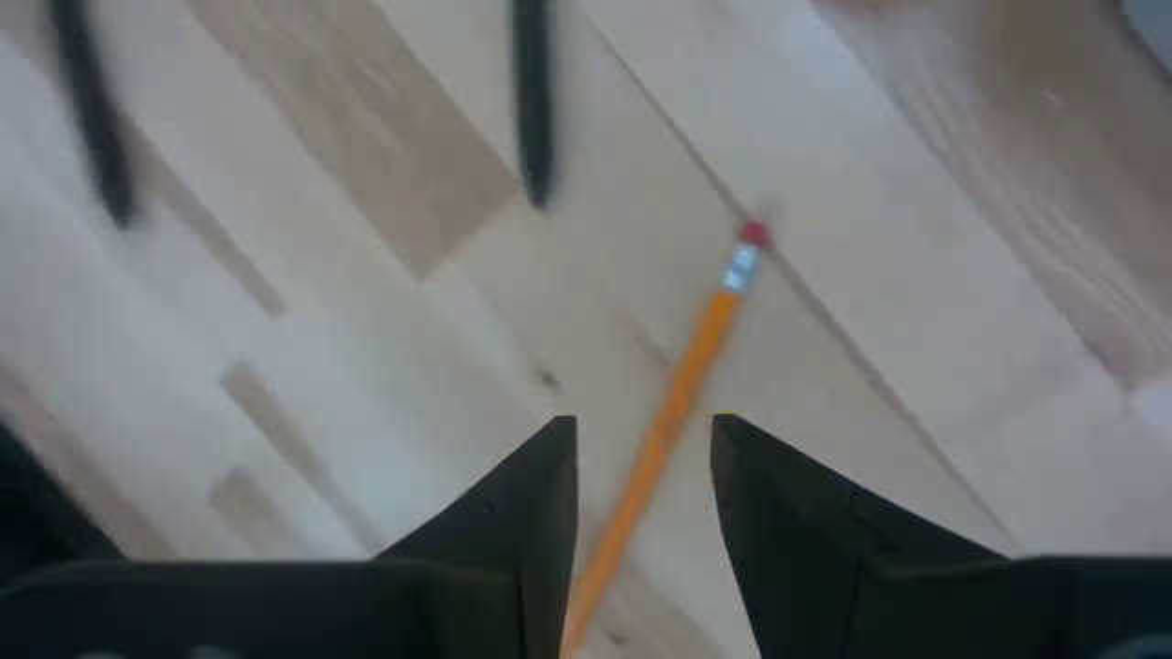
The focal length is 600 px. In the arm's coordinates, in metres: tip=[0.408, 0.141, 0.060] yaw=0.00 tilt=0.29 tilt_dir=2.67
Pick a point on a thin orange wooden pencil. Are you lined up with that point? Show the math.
Thin orange wooden pencil: pixel (671, 416)
Spot straight below the gripper: (684, 345)
Offset right in the picture ≈ -0.004 m
Offset up in the picture ≈ -0.023 m
Picture right, in the arm's axes = (cos(yaw), sin(yaw)) = (cos(0.00), sin(0.00)) = (1.000, 0.000)
Picture up, in the arm's axes = (-sin(yaw), cos(yaw)) = (0.000, 1.000)
Move = offset right * picture right + offset up * picture up = -0.004 * (1.000, 0.000) + (-0.023) * (0.000, 1.000) = (-0.004, -0.023) m
Target = tip + move = (0.408, 0.141) + (-0.004, -0.023) = (0.404, 0.118) m
Length of the move = sqrt((-0.004)^2 + (-0.023)^2) = 0.023 m
Lined up (within 0.02 m)? 0.023 >= 0.02, so no
